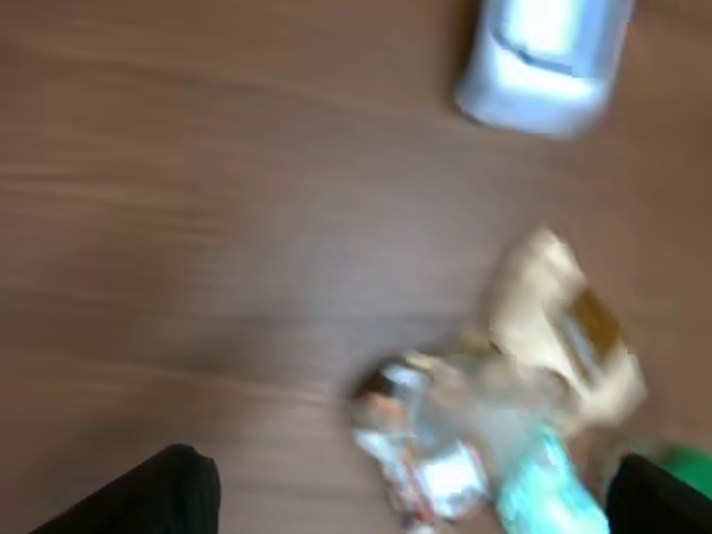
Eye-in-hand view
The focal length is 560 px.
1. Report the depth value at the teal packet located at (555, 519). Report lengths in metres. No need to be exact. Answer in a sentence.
From the viewpoint of this photo, the teal packet located at (555, 519) is 0.41 metres away.
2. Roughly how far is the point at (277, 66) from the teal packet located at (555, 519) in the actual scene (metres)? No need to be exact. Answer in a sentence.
The distance of the point at (277, 66) from the teal packet located at (555, 519) is about 0.40 metres.
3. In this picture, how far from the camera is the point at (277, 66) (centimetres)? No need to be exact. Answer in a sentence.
The depth of the point at (277, 66) is 43 centimetres.
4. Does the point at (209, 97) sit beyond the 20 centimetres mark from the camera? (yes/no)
Yes.
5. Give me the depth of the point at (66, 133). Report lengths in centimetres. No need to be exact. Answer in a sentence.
Along the camera's viewing axis, the point at (66, 133) is 40 centimetres out.
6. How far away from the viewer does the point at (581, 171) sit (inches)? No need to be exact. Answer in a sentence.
From where the picture was taken, the point at (581, 171) is about 18 inches away.
